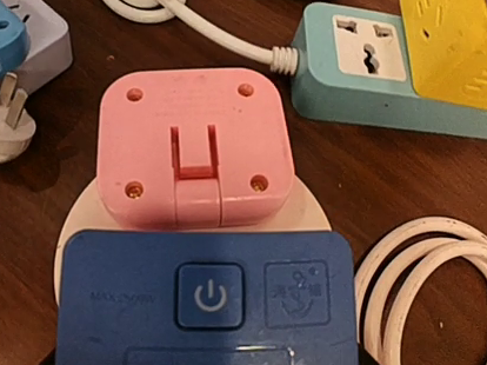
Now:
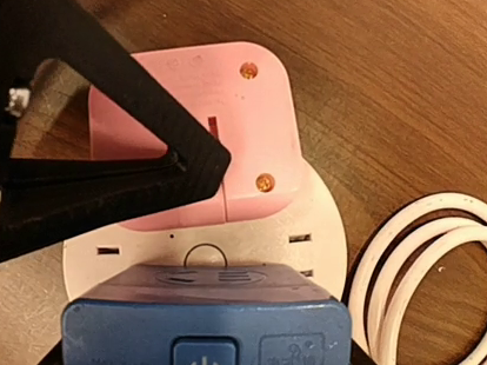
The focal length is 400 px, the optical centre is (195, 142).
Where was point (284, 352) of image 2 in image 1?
moved
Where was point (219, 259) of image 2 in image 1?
out of view
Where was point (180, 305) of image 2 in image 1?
moved
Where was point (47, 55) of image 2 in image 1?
moved
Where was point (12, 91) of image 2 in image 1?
moved
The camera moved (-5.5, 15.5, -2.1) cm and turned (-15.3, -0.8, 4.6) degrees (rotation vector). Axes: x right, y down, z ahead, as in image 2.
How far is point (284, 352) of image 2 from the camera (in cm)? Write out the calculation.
Same point in image 1: it moved, so can't triangulate
Depth ≈ 7.3 cm
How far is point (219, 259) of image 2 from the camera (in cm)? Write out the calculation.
Same point in image 1: out of view, so can't triangulate
Depth ≈ 15.7 cm
